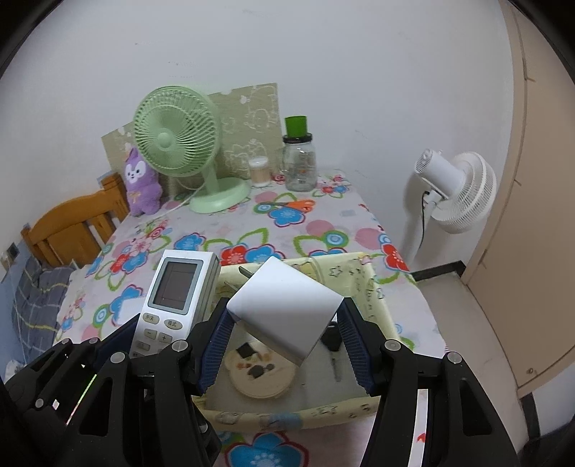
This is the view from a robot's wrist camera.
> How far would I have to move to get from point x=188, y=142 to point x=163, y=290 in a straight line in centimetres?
approximately 35.7 cm
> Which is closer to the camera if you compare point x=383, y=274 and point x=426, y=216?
point x=383, y=274
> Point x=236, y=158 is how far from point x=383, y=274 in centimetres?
approximately 52.9 cm
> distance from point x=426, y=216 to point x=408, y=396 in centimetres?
approximately 73.9 cm
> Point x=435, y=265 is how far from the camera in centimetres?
approximately 109.6 cm
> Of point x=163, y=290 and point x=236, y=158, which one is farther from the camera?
point x=236, y=158
